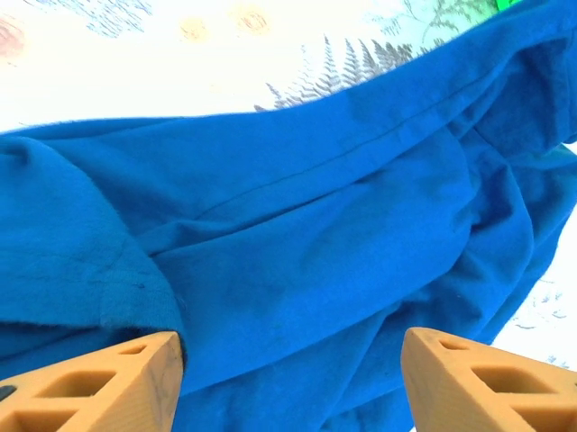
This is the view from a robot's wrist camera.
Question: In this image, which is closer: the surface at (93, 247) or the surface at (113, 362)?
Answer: surface at (113, 362)

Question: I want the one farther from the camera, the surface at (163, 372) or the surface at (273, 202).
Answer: surface at (273, 202)

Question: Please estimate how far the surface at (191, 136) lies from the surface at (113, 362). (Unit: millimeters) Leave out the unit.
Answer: 143

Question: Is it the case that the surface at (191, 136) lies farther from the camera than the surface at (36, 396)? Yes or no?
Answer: Yes

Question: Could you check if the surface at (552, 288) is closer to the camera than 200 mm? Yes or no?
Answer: No

